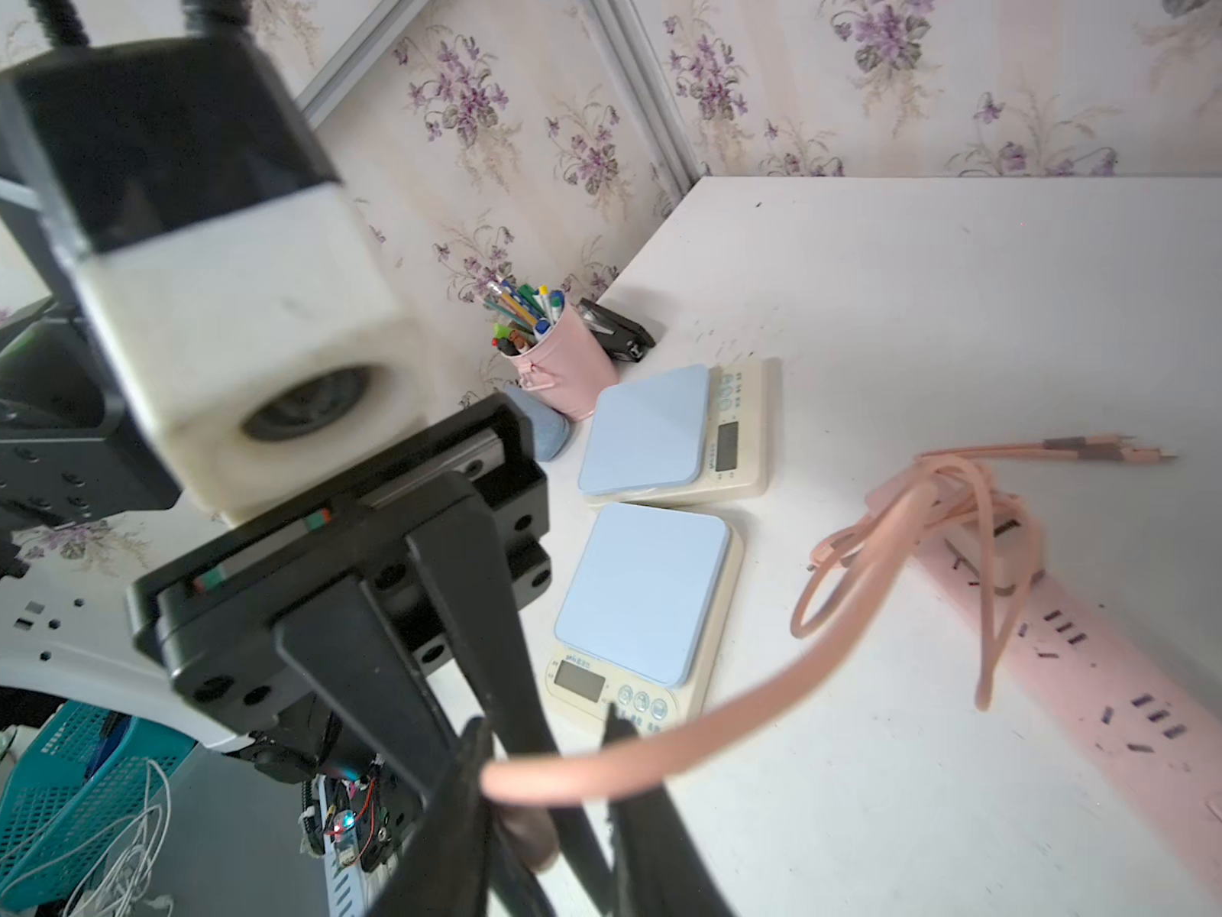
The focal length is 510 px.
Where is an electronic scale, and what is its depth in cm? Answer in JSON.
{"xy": [648, 595], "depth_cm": 39.7}
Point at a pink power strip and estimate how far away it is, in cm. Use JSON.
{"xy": [1116, 675], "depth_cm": 25.2}
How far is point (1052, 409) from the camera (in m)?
0.333
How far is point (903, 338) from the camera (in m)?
0.422
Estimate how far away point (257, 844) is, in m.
0.569
